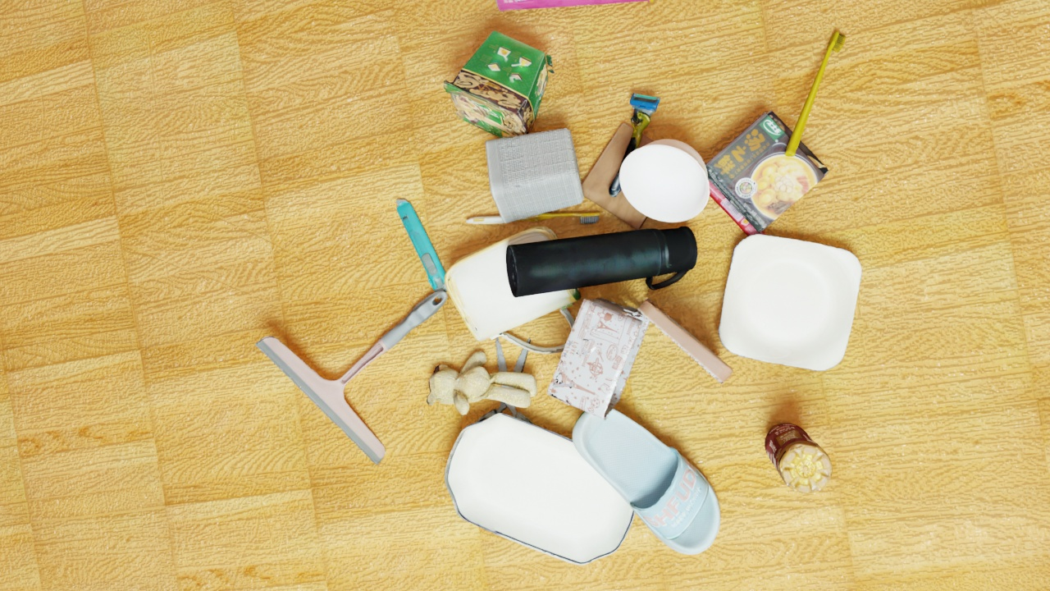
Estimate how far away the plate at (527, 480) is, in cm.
104.2
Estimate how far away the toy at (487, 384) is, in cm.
104.8
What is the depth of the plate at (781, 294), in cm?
98.7
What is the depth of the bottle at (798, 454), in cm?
92.3
